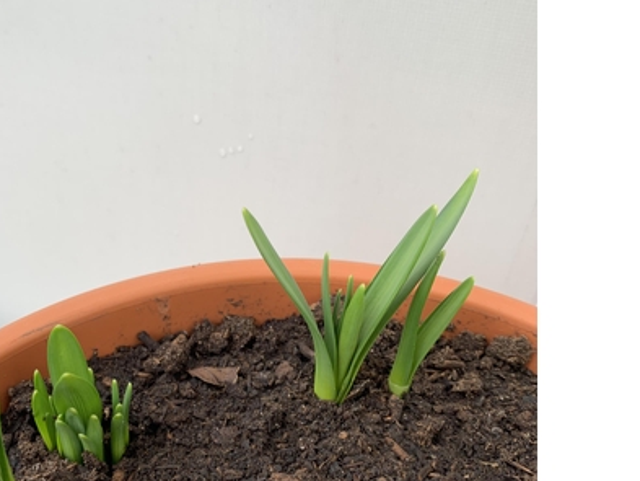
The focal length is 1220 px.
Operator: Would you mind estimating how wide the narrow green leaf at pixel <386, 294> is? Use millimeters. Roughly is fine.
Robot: 11 mm
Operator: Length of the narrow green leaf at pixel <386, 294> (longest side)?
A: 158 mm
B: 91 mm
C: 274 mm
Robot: B
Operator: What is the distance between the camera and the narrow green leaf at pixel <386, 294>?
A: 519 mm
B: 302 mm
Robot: A
